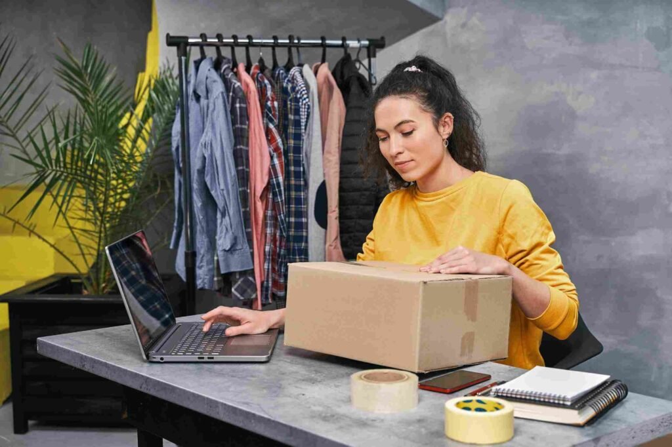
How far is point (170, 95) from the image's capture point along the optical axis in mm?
3510

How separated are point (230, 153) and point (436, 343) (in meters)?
1.89

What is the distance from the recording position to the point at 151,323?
4.99 ft

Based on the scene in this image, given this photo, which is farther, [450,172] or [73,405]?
[73,405]

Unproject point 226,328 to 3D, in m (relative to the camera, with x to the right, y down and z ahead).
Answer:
(-0.25, 0.24, 1.67)

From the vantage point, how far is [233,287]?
119 inches

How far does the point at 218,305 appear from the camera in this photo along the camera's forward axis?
13.1ft

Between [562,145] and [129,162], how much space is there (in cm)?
192

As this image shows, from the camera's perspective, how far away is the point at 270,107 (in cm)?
308

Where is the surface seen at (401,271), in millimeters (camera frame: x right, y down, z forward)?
(125, 91, 1362)

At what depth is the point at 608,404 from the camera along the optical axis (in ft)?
3.55

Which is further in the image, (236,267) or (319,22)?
(319,22)

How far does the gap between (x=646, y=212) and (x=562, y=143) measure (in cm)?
44

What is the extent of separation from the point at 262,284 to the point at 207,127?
700mm

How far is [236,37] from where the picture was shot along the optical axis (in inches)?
120

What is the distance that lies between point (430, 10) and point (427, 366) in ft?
8.00

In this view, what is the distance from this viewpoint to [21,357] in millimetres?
3150

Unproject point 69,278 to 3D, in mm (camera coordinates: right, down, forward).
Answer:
(-1347, 280, 3639)

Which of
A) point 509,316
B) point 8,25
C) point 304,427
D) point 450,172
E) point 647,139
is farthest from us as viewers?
point 8,25

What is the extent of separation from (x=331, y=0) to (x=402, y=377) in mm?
2620

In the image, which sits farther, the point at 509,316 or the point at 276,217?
the point at 276,217

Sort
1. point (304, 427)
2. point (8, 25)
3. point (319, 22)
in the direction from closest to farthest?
point (304, 427) → point (319, 22) → point (8, 25)

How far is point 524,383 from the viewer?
3.68ft
